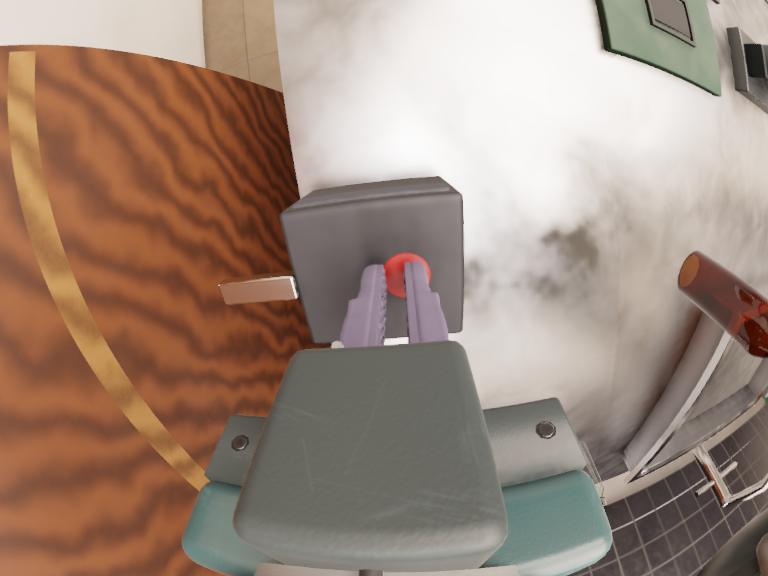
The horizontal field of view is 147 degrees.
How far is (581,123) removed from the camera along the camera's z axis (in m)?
0.180

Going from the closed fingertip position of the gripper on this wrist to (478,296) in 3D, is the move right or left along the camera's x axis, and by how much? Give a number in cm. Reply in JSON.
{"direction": "right", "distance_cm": 7.8}

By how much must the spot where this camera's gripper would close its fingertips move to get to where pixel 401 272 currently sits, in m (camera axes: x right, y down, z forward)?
(0.004, -0.002, -0.002)

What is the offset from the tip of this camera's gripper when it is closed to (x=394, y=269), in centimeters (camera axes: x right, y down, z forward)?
(0.0, -0.4, -0.2)

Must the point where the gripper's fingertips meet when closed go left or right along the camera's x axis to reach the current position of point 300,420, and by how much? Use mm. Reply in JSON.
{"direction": "left", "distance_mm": 18}

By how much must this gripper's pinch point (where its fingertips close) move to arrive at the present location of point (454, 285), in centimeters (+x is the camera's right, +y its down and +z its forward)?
(3.5, 0.5, 0.2)

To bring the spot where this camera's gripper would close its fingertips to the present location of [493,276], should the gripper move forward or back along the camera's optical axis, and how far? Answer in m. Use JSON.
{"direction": "forward", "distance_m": 0.080}

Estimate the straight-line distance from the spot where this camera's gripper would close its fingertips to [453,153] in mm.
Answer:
109

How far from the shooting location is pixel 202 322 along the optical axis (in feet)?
0.780

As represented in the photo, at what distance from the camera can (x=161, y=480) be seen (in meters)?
0.144

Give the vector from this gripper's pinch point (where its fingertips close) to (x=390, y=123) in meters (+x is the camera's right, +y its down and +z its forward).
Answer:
(-0.002, -0.112, 0.025)

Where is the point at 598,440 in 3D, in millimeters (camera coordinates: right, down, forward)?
(387, 275, 392)

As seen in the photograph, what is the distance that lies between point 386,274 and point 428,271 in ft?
0.078

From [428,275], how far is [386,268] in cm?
2.4

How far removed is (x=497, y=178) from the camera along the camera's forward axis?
0.209 meters

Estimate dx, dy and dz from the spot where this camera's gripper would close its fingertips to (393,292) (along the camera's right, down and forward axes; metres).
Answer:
(-0.001, 0.009, 0.005)

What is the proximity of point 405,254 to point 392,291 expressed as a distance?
0.024 m

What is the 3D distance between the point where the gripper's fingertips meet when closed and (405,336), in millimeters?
43

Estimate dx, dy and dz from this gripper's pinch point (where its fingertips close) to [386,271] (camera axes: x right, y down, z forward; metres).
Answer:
(-0.005, -0.003, -0.002)

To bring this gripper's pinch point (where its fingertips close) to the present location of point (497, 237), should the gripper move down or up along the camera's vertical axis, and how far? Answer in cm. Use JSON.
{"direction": "up", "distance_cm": 3.5}
